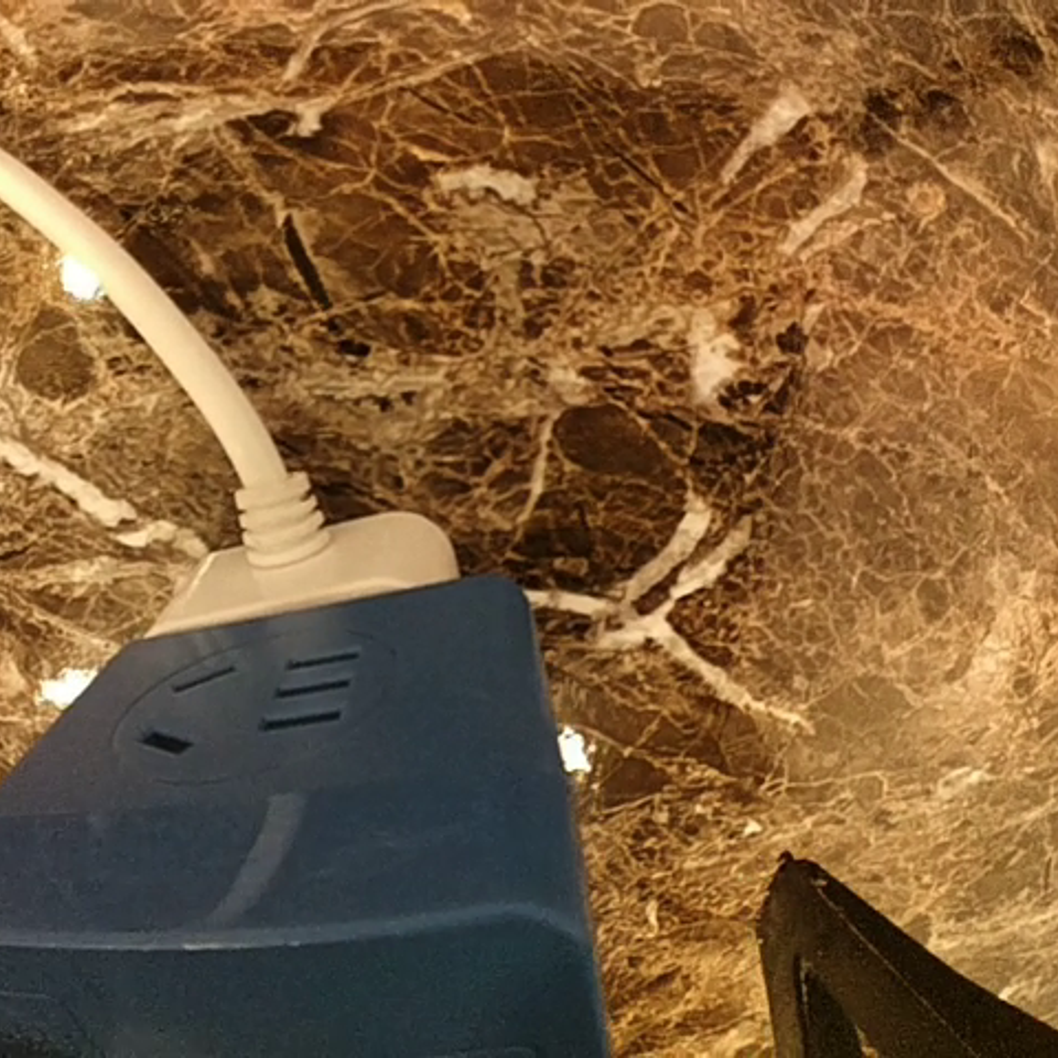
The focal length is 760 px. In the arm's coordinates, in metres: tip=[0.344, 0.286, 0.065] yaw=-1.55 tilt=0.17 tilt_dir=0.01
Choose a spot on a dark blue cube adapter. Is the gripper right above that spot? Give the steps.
Dark blue cube adapter: pixel (289, 838)
Where the gripper would land: (451, 732)
Gap right in the image ~ -0.012 m
Gap up in the image ~ 0.039 m, ignoring height (the point only appears below the landing spot because of the viewpoint)
Image right, in the arm's axes = (cos(yaw), sin(yaw)) = (cos(-1.55), sin(-1.55)) = (0.021, -1.000)
Image up, in the arm's axes = (-sin(yaw), cos(yaw)) = (1.000, 0.021)
Move = gap right * image right + gap up * image up = -0.012 * (0.021, -1.000) + 0.039 * (1.000, 0.021) = (0.039, 0.013) m
Goal = tip + move = (0.344, 0.286) + (0.039, 0.013) = (0.383, 0.299) m
Length of the move = sqrt(0.039**2 + 0.013**2) = 0.041 m
Lined up (within 0.02 m)? 0.041 >= 0.02, so no
